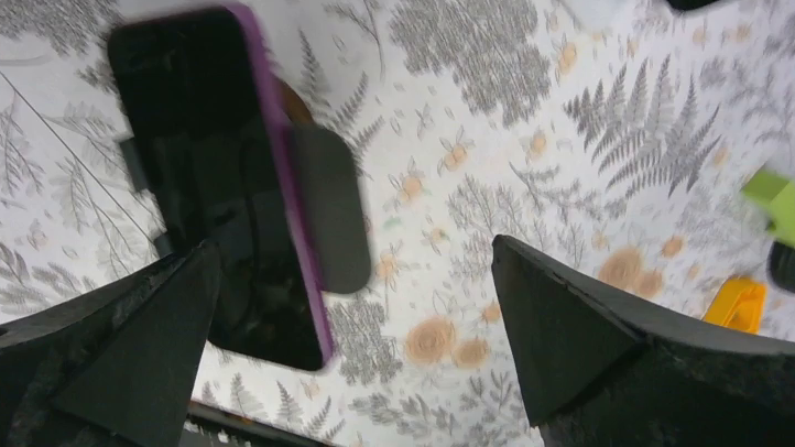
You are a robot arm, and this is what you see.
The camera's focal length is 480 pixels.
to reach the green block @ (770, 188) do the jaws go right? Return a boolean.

true

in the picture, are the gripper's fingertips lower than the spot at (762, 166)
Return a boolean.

True.

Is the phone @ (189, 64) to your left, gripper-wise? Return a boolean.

true

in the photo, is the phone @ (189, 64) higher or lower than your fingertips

In the photo, the phone @ (189, 64) appears higher than the fingertips.

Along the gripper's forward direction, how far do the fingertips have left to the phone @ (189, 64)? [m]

The phone @ (189, 64) is 0.047 metres ahead.

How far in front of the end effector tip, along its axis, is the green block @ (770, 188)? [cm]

The green block @ (770, 188) is 16.7 centimetres ahead.

